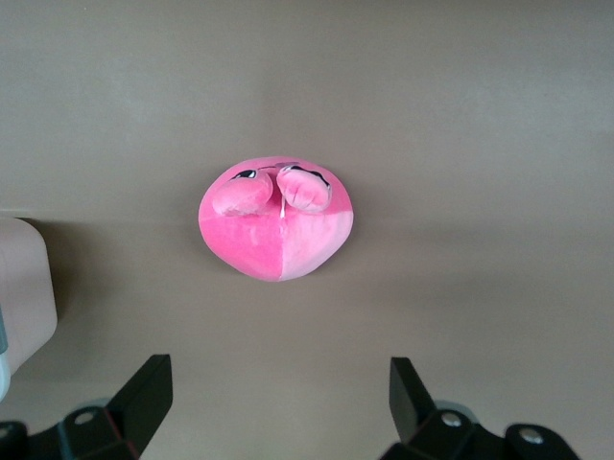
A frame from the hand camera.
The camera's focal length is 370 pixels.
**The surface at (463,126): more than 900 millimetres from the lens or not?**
no

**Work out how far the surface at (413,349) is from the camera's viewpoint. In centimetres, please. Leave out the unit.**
57.8

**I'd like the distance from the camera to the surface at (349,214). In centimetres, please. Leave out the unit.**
46.0

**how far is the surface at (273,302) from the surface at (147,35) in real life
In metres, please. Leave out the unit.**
0.402

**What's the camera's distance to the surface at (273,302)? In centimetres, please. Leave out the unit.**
55.8

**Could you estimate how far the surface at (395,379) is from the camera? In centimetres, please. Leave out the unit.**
14.8

